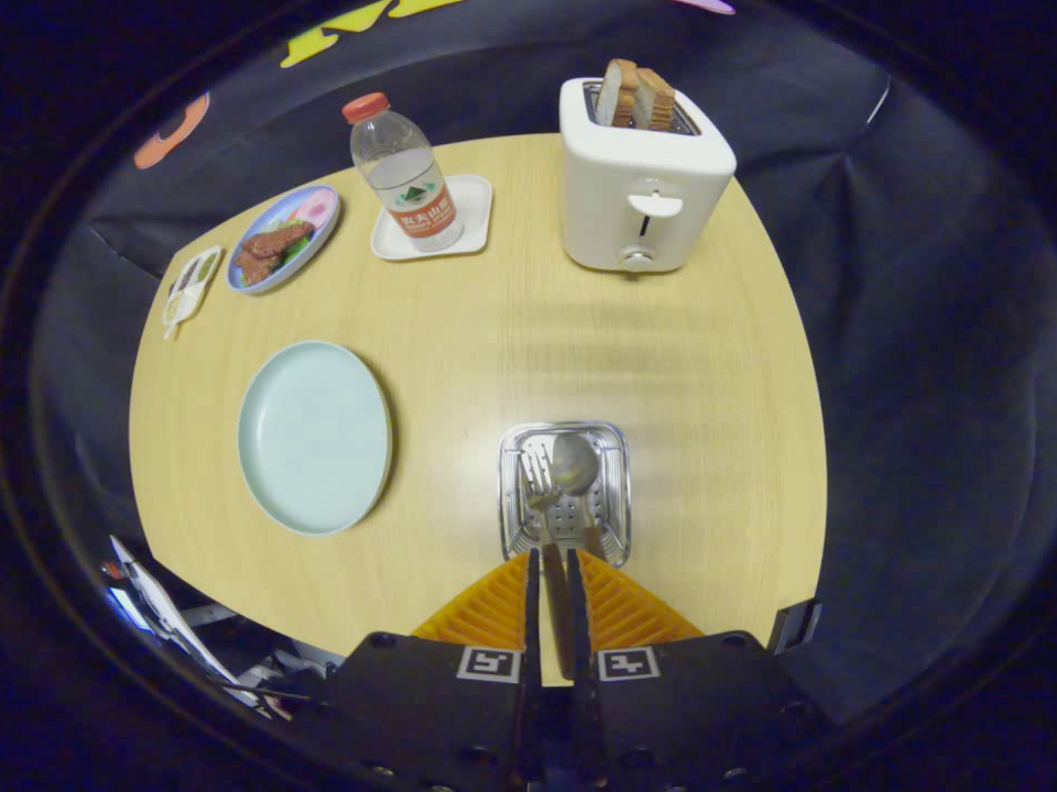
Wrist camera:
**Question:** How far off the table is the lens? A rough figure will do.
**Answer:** About 298 millimeters

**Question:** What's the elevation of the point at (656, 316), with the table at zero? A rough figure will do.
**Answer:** About 0 millimeters

